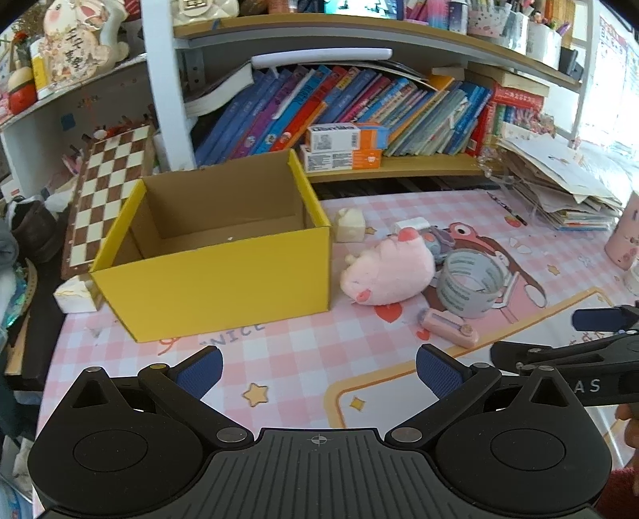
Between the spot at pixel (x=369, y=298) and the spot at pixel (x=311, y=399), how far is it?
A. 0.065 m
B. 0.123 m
B
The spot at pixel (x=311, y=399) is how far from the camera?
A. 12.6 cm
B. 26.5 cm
B
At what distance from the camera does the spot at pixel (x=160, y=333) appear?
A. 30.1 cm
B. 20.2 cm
A
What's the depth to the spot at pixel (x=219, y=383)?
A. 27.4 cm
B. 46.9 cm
A
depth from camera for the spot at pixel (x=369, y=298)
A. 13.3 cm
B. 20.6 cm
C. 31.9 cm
C
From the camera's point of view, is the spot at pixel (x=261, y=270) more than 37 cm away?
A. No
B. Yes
A
